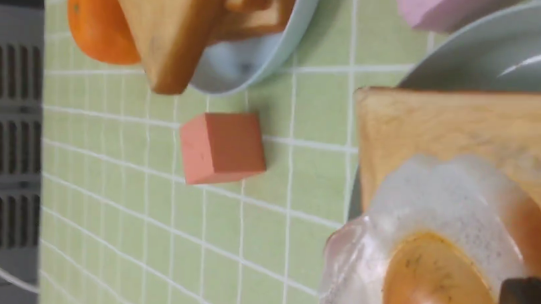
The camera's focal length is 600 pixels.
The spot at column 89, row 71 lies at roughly 61.4 cm from the camera.
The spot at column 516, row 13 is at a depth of 19.5 cm.
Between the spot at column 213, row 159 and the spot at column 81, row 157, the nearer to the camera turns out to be the spot at column 213, row 159.
